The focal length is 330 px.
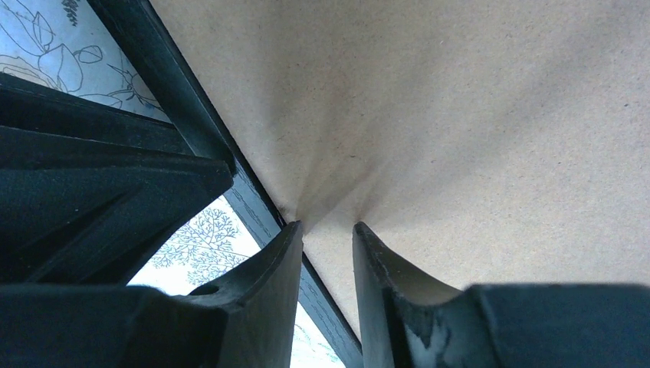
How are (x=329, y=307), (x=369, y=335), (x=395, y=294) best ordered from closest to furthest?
(x=395, y=294) → (x=369, y=335) → (x=329, y=307)

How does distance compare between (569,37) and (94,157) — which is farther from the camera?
(569,37)

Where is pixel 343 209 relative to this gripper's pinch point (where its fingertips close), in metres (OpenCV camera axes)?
(0.007, -0.009, -0.001)

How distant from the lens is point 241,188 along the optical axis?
14.1 centimetres

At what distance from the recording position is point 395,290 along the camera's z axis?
0.072 m

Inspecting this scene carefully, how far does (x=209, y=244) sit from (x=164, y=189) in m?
0.076

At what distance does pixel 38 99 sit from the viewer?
94 millimetres

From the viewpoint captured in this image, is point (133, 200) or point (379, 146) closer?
point (133, 200)

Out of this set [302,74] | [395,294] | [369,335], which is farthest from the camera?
[302,74]

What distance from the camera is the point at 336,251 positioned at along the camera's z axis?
163 mm

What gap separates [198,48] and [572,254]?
190mm

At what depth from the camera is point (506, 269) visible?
6.64 inches

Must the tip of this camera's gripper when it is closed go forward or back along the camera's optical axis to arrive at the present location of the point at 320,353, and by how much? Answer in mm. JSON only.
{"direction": "forward", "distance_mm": 79}

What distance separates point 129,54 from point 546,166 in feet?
0.537

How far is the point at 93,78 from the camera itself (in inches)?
5.01

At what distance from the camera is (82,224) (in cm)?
9.0

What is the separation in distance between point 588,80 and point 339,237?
114 mm

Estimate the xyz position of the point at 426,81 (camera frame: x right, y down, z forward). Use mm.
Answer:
(35, -37, 117)

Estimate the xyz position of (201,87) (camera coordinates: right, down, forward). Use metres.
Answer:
(-0.046, -0.036, 0.119)

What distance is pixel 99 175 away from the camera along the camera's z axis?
86 millimetres

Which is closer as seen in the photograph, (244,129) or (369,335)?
(369,335)

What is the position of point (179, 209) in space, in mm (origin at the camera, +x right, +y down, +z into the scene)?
(-52, 8, 115)

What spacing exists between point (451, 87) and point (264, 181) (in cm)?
8.2

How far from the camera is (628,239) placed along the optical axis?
6.17 inches

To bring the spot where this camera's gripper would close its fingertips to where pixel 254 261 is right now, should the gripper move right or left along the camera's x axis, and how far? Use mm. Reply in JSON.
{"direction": "left", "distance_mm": 21}

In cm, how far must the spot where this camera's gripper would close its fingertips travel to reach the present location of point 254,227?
3.3

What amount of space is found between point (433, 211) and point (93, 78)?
150 mm
